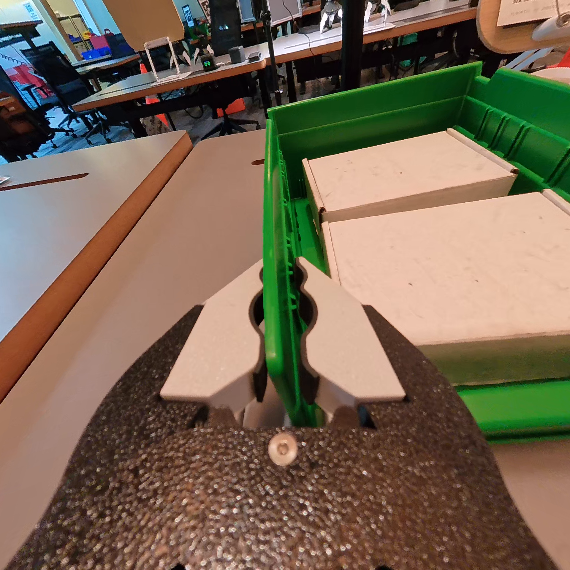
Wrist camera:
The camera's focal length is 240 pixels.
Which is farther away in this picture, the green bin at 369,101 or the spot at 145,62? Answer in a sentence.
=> In this photo, of the green bin at 369,101 and the spot at 145,62, the more distant one is the spot at 145,62.
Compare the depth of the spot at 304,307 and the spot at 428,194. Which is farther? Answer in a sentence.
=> Of the spot at 304,307 and the spot at 428,194, the more remote from the camera is the spot at 428,194.
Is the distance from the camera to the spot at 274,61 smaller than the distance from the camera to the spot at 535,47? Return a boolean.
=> false
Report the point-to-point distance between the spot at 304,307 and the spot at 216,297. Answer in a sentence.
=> distance from the spot at 304,307 to the spot at 216,297 is roughly 3.8 centimetres
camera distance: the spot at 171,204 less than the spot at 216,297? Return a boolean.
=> false
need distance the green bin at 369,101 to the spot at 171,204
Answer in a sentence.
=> The spot at 171,204 lies at a distance from the green bin at 369,101 of about 30.1 centimetres.
